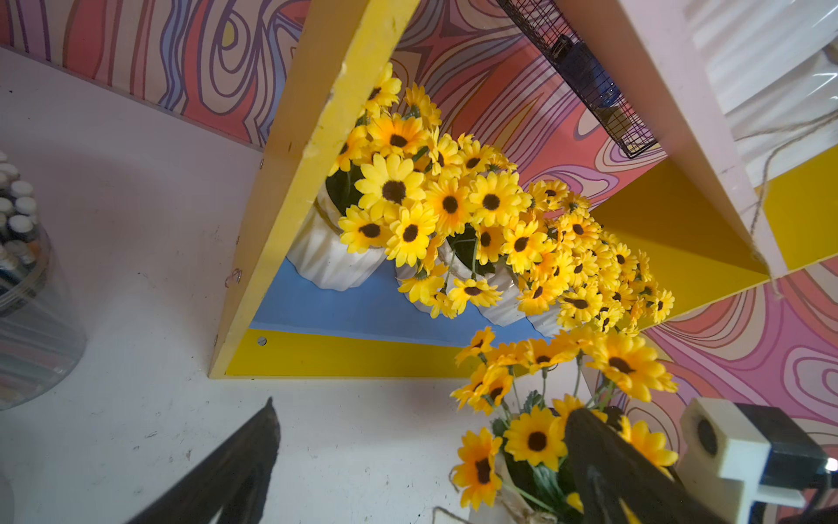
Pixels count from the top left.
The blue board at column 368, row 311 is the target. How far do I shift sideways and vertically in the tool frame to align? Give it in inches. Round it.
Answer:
left: 2 inches, down: 3 inches
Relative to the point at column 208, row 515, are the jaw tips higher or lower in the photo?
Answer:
higher
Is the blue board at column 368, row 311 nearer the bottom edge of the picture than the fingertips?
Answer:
no
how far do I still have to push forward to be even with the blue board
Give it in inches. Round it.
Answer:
7 inches
